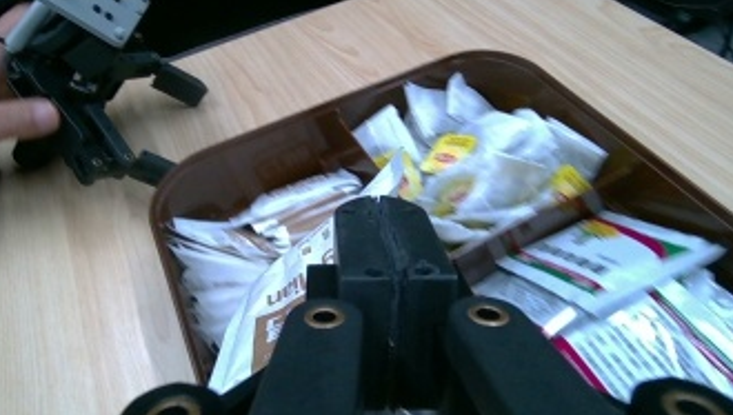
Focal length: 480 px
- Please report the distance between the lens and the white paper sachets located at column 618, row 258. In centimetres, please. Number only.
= 24.4
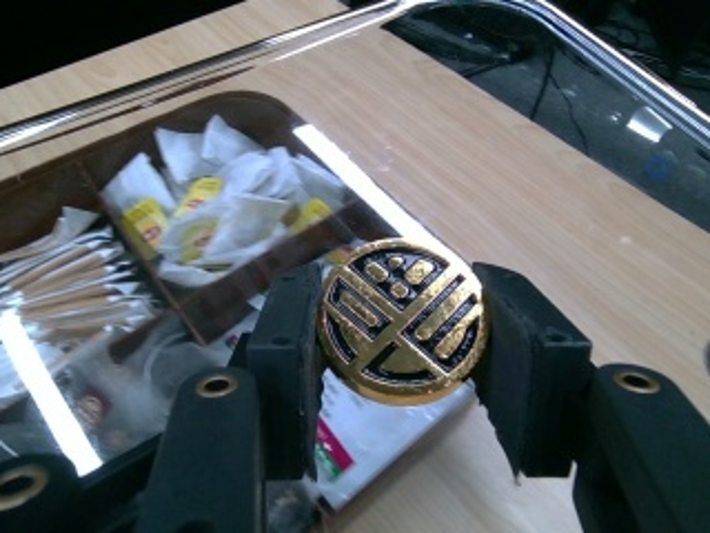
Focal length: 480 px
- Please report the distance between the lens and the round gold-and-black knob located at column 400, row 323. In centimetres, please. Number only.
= 9.0
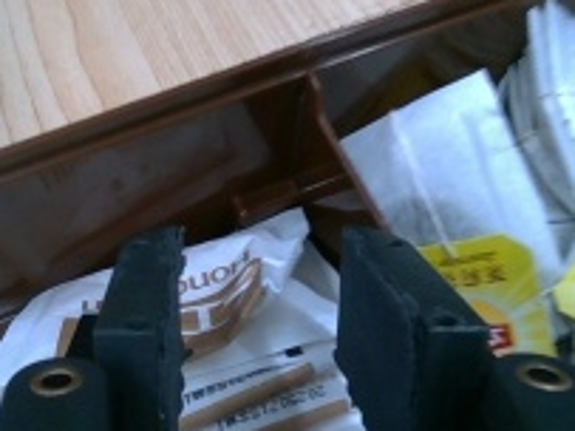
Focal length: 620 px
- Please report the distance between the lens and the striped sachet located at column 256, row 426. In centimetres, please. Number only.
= 10.8
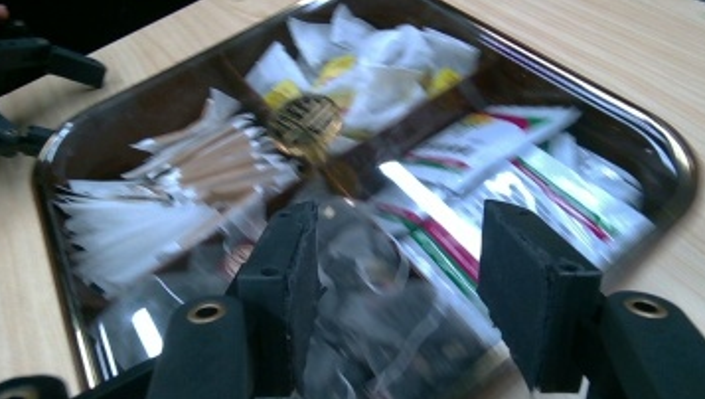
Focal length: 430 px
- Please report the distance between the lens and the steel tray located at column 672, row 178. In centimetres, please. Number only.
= 17.3
